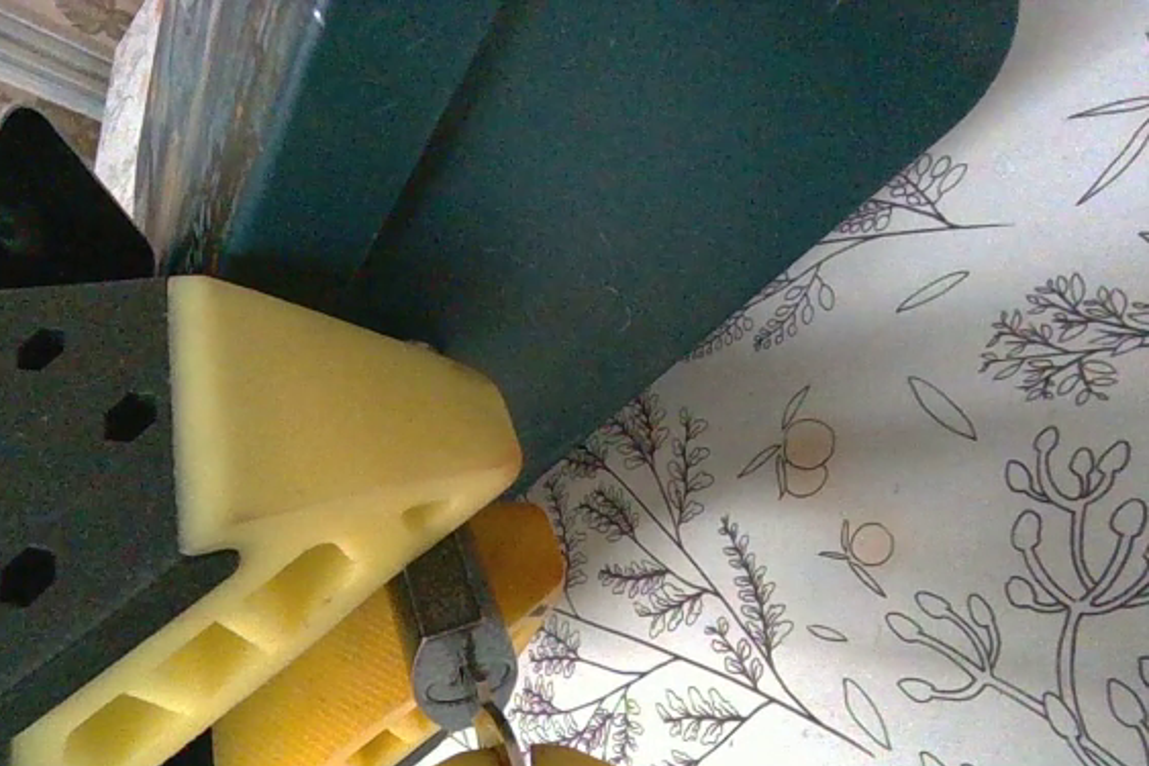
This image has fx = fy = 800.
Query: depth of the item at pixel (x=460, y=644)
Roughly is fine.
Result: 9 centimetres
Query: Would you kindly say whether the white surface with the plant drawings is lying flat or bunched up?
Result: The white surface with the plant drawings is lying flat.
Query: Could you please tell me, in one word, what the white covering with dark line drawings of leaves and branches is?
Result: Tablecloth
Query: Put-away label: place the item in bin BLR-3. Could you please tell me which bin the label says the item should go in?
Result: The label says the item should go in bin BLR-3.
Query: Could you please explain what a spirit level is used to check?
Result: A spirit level is used to check whether a surface is perfectly horizontal or vertical.
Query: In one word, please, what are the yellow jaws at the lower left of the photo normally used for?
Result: Gripping
